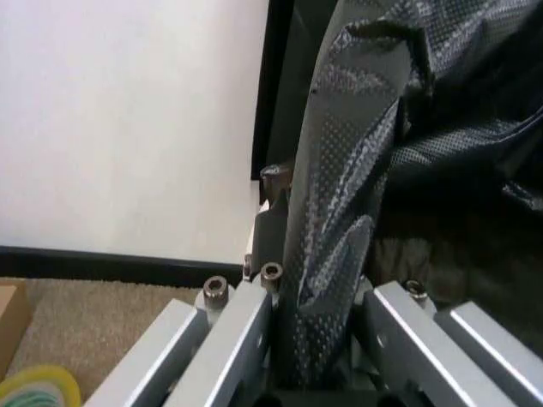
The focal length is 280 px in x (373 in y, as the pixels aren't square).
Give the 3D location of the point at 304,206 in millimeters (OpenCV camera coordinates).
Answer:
(10, 1, 86)

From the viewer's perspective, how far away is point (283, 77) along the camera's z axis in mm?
311

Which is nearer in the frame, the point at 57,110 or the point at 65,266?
the point at 57,110

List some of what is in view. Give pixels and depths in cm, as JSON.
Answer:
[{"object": "bag", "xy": [341, 213], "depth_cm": 8.4}]

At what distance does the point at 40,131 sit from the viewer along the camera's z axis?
0.380 m

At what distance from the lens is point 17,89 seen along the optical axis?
0.353 m

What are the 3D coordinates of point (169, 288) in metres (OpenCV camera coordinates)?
(-0.193, 0.121, 0.524)

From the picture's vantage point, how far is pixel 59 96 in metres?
0.362

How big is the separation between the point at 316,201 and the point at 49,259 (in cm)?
55.8

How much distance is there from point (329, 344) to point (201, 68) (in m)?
0.347

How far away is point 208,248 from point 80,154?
22.6cm

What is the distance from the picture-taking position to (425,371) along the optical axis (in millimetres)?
63

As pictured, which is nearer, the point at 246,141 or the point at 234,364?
the point at 234,364

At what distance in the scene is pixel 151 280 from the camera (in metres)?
0.515

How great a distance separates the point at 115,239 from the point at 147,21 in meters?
0.281

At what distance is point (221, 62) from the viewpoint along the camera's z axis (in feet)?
1.198

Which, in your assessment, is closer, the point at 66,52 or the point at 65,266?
the point at 66,52

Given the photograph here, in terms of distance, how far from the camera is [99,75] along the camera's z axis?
1.171 feet
